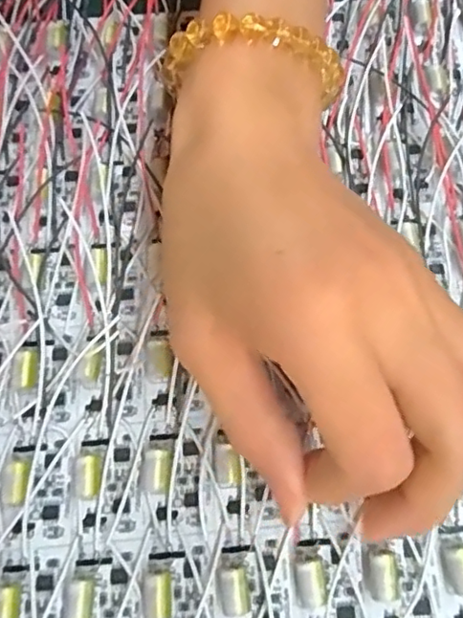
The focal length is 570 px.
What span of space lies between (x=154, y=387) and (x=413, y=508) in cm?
9.3

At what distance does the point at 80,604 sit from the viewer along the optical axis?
181 mm

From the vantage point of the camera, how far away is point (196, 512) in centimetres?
18.9

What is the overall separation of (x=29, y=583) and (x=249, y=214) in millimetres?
134

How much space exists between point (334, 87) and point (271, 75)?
3.3cm

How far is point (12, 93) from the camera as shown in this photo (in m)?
0.23

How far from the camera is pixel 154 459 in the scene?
188 millimetres

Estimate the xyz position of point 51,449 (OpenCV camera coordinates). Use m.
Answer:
(-0.058, 0.045, 0.201)

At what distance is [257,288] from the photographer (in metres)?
0.13

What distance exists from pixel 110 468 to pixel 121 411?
0.02m

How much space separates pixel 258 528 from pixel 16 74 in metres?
0.20

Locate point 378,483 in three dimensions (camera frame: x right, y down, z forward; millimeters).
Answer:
(35, 40, 134)

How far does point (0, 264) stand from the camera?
22.0cm

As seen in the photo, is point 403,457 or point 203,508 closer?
point 403,457

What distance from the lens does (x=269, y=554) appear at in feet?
0.60

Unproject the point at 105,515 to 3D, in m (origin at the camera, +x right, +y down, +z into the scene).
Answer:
(-0.038, 0.064, 0.193)

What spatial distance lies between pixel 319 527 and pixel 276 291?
0.296 ft

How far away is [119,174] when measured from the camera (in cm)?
22.6

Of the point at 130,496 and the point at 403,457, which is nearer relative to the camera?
the point at 403,457

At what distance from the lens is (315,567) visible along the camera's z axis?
17.4 centimetres
